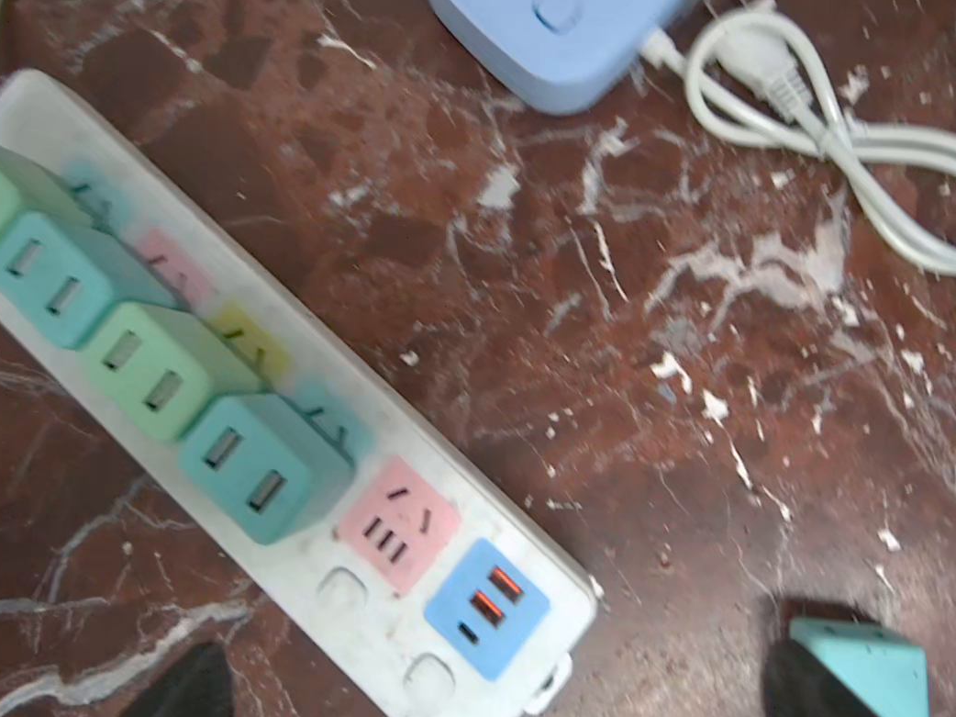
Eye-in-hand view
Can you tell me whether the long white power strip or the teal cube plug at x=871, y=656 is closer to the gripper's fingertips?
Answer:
The long white power strip
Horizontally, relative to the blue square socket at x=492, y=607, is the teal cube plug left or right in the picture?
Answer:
Right
